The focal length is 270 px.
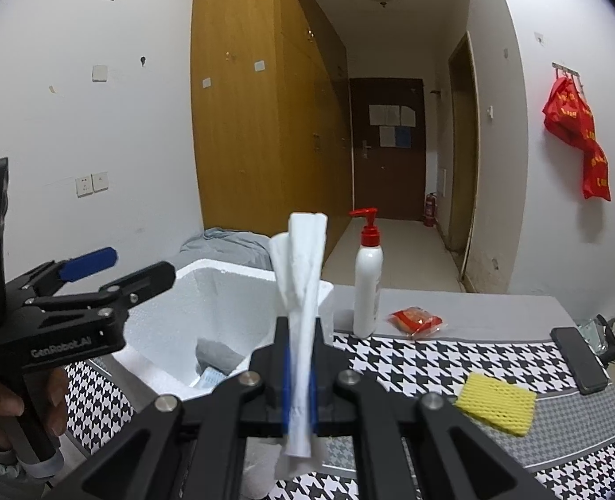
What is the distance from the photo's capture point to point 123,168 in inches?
40.66

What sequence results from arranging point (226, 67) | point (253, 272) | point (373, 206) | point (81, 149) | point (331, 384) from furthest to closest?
point (373, 206)
point (226, 67)
point (81, 149)
point (253, 272)
point (331, 384)

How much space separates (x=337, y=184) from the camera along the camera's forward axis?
2.80 m

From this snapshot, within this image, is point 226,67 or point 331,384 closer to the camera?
point 331,384

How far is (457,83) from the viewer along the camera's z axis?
1962 mm

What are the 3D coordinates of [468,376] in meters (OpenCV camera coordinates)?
(0.215, 0.165, 0.284)

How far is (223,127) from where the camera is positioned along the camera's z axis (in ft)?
4.63

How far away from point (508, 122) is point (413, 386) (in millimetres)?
1489

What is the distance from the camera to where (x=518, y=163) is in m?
1.01

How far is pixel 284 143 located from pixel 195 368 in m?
1.33

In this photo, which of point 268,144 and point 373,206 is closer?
point 268,144

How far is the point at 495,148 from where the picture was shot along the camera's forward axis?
1297 mm

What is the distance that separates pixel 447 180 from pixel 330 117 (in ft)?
4.75

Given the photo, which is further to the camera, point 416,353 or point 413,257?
point 413,257

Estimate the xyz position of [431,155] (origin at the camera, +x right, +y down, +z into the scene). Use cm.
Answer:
(170.2, -128.9, 329.4)

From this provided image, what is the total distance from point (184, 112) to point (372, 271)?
60.96 inches

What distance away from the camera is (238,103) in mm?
1329

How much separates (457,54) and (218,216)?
7.906 feet

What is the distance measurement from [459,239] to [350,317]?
2520mm

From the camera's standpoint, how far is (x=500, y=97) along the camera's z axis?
1087 mm

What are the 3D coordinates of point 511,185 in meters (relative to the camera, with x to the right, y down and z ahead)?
(1.094, -0.345, 1.119)

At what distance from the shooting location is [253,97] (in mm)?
1297

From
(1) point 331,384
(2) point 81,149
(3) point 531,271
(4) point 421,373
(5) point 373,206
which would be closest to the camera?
(1) point 331,384
